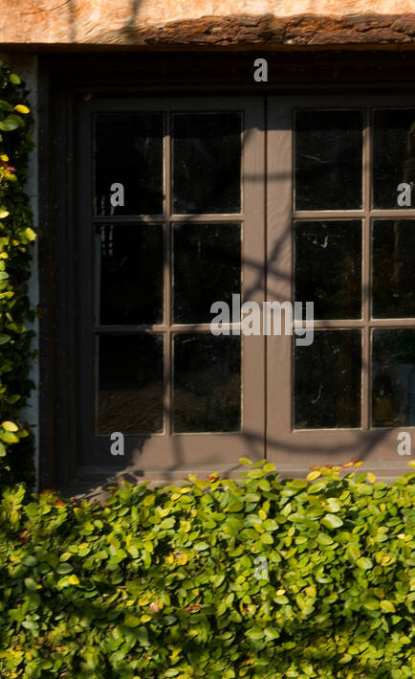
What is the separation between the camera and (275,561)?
2.96 m

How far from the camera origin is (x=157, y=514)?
9.94ft

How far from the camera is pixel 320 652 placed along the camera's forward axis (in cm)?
297

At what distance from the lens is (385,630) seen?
294cm

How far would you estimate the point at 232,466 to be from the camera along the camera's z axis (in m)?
3.29

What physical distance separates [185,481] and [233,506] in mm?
274

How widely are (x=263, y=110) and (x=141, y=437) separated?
1.23m

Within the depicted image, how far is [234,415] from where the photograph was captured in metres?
3.33

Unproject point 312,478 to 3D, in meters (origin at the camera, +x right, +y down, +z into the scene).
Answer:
(0.35, 0.46, 3.09)

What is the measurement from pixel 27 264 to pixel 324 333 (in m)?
1.05

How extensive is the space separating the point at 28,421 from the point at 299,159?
1309mm

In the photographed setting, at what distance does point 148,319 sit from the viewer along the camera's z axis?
3.34 metres

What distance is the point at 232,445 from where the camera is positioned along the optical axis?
3310 mm

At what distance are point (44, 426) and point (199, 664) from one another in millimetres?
941

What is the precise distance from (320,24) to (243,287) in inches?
35.9

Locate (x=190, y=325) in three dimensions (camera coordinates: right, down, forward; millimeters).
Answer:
(-58, -50, 3320)

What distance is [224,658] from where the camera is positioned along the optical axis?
2.98 meters

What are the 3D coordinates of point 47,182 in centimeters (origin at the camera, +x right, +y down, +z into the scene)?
(-55, -54, 324)
